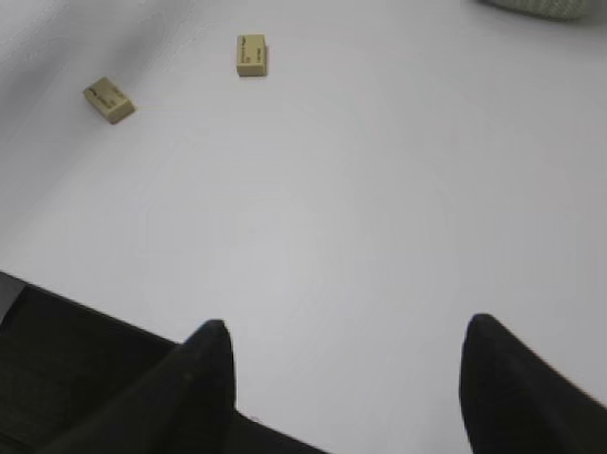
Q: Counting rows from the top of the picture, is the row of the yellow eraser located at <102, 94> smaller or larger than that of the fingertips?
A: Smaller.
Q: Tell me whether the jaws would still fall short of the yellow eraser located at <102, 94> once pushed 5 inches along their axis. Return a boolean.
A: true
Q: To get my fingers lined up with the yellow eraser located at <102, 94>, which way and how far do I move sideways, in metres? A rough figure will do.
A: 0.18 metres left.
